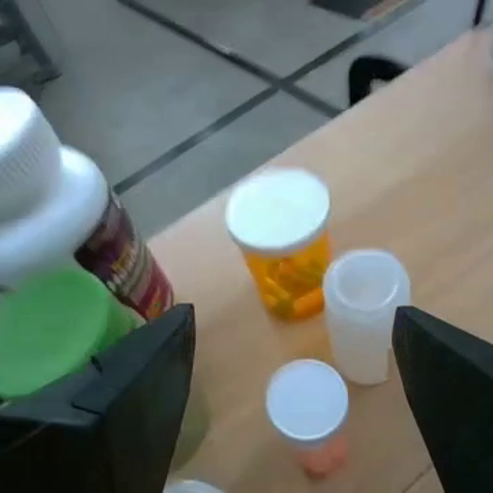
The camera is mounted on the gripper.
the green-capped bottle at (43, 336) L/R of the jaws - Left.
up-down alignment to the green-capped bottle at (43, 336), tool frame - 1.2 centimetres down.
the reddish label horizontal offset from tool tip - 6.5 centimetres to the left.
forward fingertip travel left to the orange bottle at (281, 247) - 6.6 centimetres.
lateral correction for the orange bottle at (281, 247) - 0.3 centimetres to the left.
